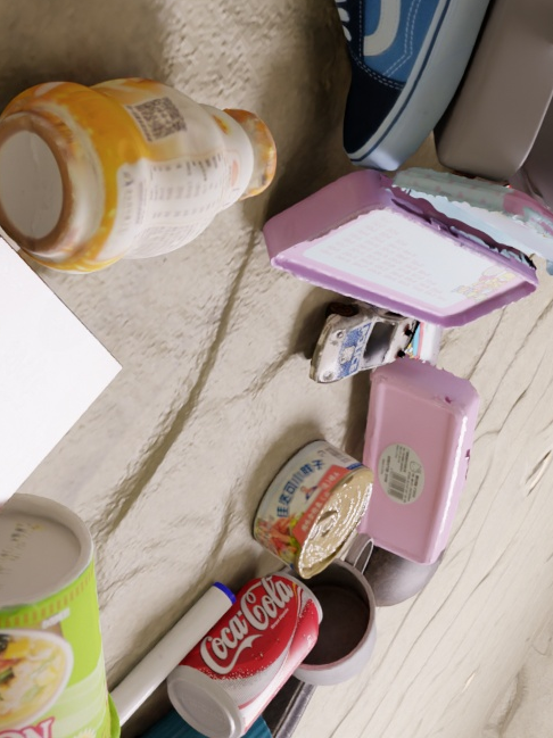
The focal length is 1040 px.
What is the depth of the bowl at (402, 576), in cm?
94.8
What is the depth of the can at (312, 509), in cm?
71.2
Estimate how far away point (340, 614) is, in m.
0.76
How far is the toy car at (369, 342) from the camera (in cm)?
65.0
